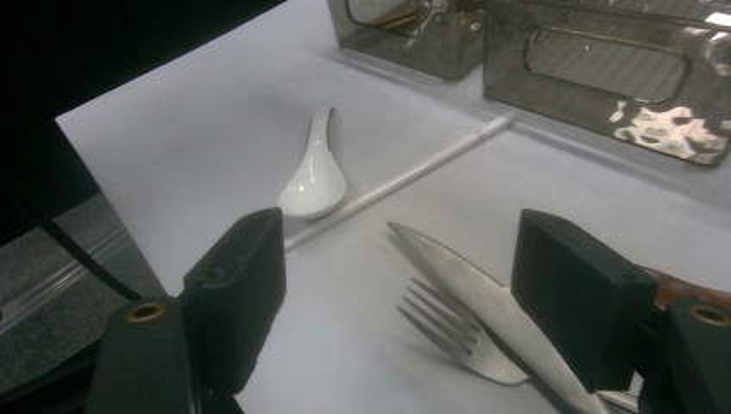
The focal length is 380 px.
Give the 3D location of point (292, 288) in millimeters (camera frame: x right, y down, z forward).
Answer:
(-40, 45, 208)

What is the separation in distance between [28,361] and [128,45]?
867 millimetres

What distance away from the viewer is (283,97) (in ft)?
1.11

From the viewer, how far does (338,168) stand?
24.7cm

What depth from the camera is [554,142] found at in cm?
24.4

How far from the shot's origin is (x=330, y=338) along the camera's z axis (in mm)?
185

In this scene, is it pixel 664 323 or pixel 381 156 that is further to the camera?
pixel 381 156

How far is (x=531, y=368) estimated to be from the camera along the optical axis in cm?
15.5

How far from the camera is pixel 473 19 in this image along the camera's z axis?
0.28 meters

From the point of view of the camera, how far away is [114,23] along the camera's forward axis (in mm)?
934

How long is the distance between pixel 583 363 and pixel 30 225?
60.01 inches

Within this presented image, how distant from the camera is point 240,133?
0.31 m

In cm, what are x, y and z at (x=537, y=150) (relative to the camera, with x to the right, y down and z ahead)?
(11.1, -3.6, 24.1)

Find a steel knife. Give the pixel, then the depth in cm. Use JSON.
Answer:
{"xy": [466, 276], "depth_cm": 18.4}

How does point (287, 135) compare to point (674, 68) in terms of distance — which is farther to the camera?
point (287, 135)

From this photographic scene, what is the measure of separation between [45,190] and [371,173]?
129.0 cm

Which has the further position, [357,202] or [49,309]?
[49,309]

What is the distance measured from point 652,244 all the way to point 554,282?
14.6 cm
